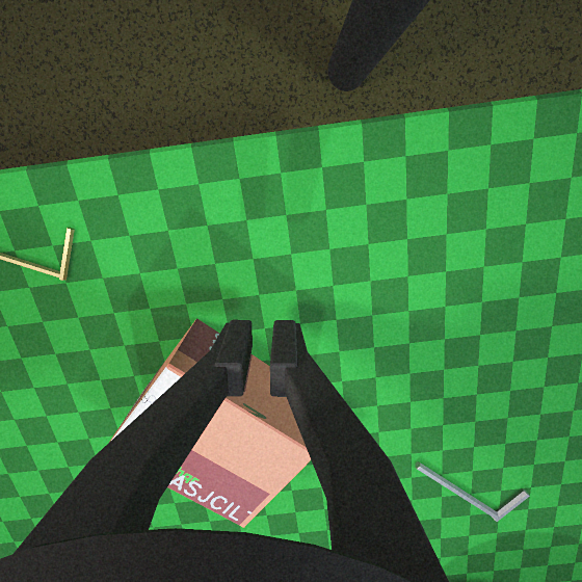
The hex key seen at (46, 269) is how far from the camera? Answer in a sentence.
Its depth is about 6.6 inches.

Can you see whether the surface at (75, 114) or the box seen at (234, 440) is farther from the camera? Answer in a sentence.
The surface at (75, 114) is farther.

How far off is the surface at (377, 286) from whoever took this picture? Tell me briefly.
Maybe 6.9 inches.

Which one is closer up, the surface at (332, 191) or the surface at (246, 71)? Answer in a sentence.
The surface at (332, 191) is closer to the camera.

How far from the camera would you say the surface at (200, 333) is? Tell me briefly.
Roughly 6.7 inches.

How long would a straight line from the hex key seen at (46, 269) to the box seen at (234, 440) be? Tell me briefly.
About 4.8 inches apart.

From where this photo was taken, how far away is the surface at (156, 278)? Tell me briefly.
Depth: 6.8 inches.

